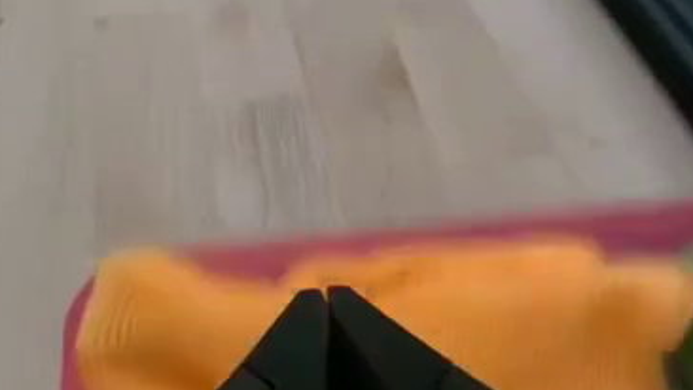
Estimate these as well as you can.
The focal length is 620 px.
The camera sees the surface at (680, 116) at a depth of 29.1 cm.
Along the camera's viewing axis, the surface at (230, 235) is 22.6 cm out.
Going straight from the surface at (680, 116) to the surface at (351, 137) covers 14.7 cm.
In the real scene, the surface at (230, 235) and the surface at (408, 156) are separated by 8.2 cm, point to point.
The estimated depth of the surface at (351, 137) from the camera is 26.2 cm.
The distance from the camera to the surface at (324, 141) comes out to 25.9 cm.
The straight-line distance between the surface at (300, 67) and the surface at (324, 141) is 4.5 cm.
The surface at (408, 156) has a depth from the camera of 25.9 cm.
